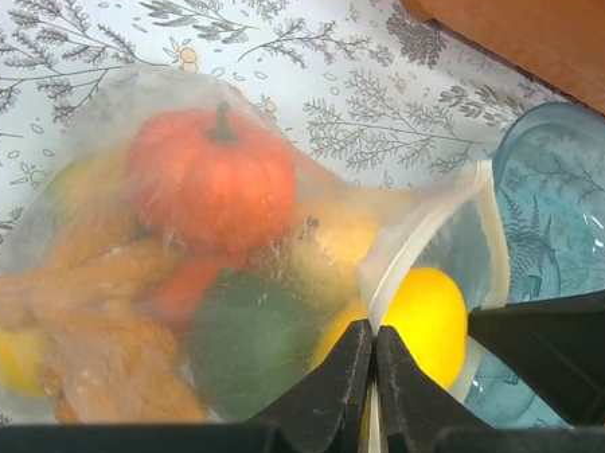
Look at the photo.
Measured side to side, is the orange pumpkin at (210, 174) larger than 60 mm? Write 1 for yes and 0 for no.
1

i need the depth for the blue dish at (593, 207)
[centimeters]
Roughly 54.9 cm from the viewpoint.

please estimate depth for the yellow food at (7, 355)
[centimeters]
Estimated at 25.5 cm.

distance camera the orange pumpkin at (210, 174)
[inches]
Its depth is about 9.9 in.

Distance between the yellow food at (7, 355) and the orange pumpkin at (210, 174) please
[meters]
It comes to 0.134 m.

